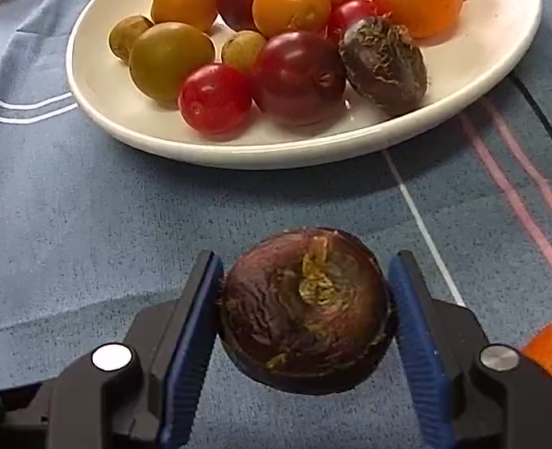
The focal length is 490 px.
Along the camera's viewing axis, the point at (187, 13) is 24.3 centimetres out.
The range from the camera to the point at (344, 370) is 10.2 centimetres.
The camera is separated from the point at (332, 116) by 20.3 centimetres.
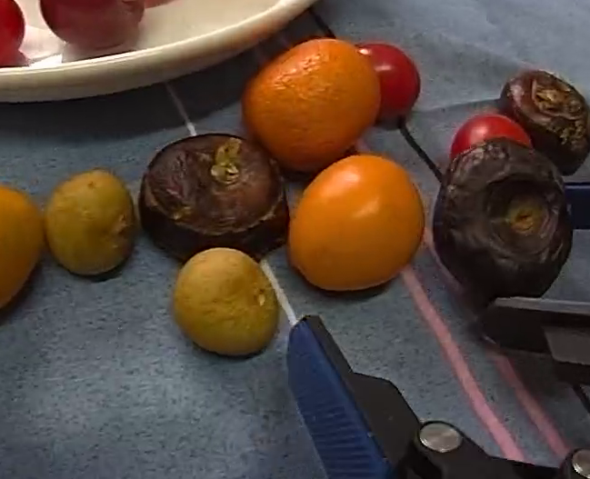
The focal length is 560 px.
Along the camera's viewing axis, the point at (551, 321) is 13.1 centimetres out.
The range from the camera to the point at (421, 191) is 18.6 centimetres.
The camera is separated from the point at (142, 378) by 13.6 centimetres.
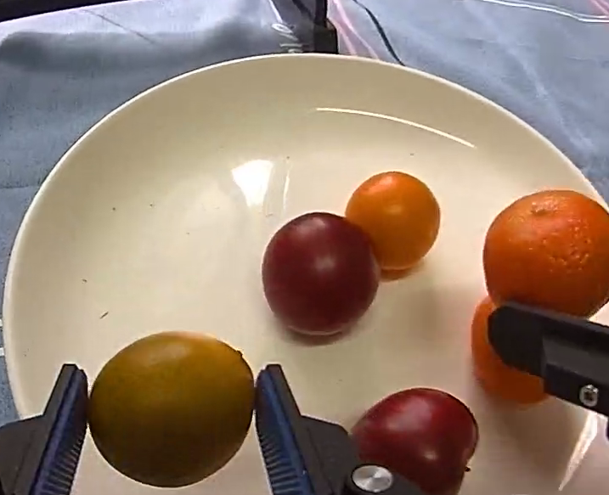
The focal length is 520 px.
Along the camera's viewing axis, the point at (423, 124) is 26.1 centimetres out.
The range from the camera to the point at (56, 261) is 17.4 centimetres.
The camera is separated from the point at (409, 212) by 19.4 centimetres.
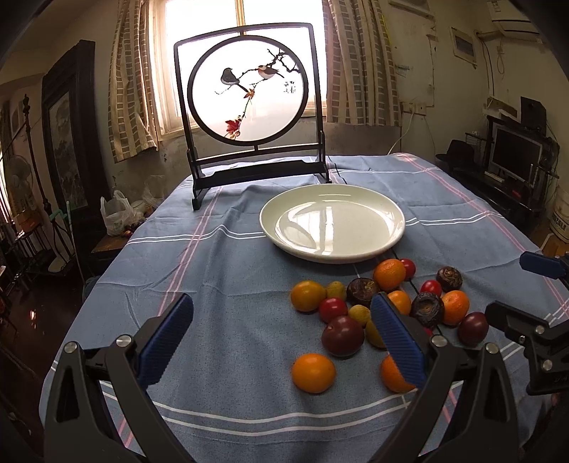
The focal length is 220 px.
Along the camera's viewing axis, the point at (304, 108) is 49.1 centimetres out.
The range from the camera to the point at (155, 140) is 107.8 centimetres.
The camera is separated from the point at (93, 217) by 105.4 centimetres.
